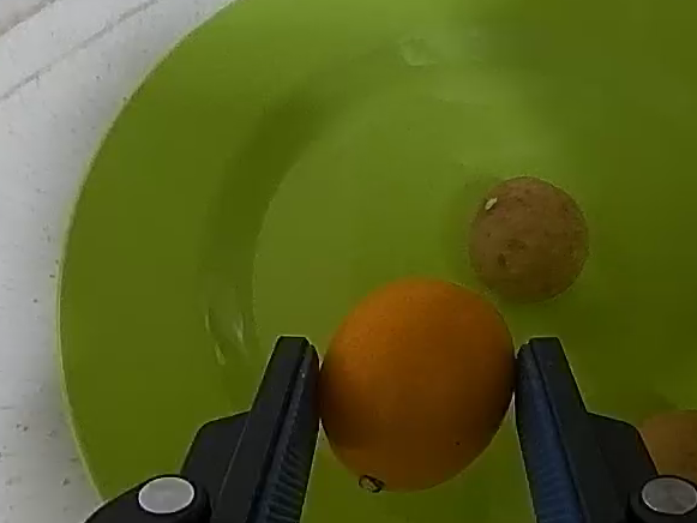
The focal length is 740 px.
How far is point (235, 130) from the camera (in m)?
0.190
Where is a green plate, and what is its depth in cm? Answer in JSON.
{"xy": [314, 149], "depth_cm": 19.7}
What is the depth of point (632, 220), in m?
0.191
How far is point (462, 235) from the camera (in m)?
0.185
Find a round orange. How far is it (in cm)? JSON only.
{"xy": [414, 376], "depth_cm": 11.1}
